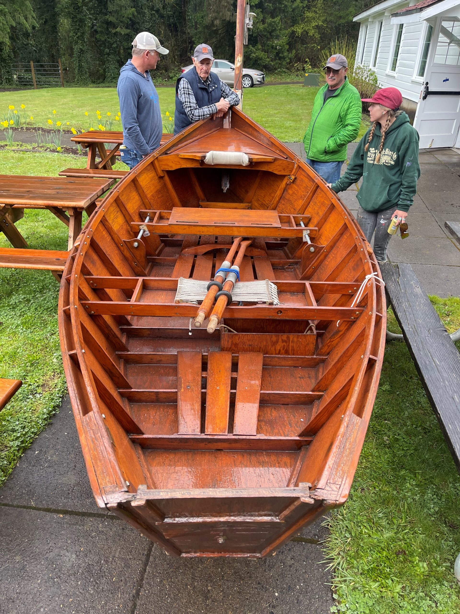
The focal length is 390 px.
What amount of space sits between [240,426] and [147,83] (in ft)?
12.4

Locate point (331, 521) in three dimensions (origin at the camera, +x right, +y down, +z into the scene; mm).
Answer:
(622, 1310, 2373)

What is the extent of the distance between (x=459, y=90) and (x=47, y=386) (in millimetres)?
10080

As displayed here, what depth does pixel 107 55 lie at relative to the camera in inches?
975

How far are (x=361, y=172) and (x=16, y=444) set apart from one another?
12.4ft

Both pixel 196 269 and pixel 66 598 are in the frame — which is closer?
pixel 66 598

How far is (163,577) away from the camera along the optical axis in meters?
2.12

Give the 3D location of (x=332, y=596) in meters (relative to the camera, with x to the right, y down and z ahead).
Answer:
(0.54, 1.53, 2.05)

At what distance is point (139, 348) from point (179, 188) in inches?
91.2

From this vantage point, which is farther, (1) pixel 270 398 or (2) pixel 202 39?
(2) pixel 202 39

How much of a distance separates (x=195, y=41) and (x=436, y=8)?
22.9m

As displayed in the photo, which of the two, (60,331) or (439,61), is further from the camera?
(439,61)

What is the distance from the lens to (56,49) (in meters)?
25.9

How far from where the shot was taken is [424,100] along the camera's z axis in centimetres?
846

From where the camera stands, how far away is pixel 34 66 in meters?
25.0

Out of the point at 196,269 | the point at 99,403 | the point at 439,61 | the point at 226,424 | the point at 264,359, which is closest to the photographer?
the point at 99,403

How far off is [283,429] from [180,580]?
1.00 meters

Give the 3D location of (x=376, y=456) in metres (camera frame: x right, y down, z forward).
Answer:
(1.04, 1.06, 2.75)

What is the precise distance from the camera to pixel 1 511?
2395 mm

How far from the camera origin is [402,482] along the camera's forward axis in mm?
2574

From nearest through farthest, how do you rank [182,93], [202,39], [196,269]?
1. [196,269]
2. [182,93]
3. [202,39]

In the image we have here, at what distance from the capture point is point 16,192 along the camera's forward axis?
4141 millimetres

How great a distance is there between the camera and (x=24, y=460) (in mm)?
2711
